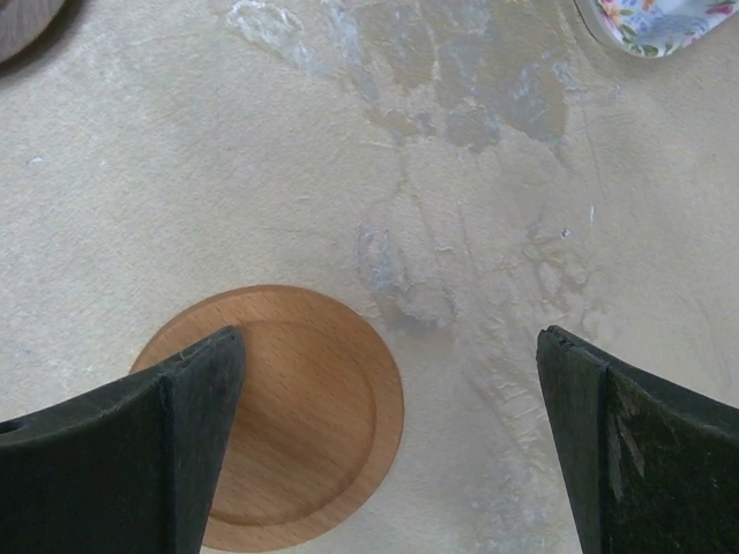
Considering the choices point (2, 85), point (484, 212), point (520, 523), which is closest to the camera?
point (2, 85)

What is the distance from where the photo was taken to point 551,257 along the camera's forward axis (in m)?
0.182

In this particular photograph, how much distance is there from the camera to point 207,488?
0.122m

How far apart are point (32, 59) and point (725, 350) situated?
10.60 inches

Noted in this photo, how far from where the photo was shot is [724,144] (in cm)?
19.1

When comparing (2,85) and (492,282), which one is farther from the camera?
(492,282)

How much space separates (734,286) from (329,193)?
17.5 cm

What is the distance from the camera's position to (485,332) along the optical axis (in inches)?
7.12

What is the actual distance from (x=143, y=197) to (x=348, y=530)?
13.3cm

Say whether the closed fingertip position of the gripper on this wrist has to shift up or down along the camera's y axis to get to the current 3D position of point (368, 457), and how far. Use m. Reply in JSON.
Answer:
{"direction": "down", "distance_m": 0.045}

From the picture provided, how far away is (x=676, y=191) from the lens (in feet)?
0.622

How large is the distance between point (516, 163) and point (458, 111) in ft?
0.090

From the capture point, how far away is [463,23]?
0.163 meters

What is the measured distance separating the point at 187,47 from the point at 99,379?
10.2 cm

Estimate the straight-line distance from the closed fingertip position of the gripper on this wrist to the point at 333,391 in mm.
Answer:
33

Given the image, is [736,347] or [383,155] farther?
[736,347]

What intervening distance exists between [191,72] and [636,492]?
0.502ft

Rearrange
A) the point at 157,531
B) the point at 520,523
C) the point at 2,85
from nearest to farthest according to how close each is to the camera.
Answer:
the point at 157,531, the point at 2,85, the point at 520,523

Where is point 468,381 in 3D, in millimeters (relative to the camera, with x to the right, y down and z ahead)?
(36, 38, 182)

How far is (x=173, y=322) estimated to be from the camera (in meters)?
0.154

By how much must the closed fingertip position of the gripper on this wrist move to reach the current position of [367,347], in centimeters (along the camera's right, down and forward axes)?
(-0.7, 0.6, 2.0)

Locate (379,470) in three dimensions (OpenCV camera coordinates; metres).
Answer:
(0.004, 0.068, 0.175)

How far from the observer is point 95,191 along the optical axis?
14.8 centimetres

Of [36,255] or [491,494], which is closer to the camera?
[36,255]

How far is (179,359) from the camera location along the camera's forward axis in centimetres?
11.6

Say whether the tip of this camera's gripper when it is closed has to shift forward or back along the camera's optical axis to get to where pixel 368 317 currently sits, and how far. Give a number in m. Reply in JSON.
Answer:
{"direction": "forward", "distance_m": 0.021}

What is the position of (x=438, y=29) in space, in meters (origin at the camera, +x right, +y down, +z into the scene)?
(0.022, -0.080, 0.162)
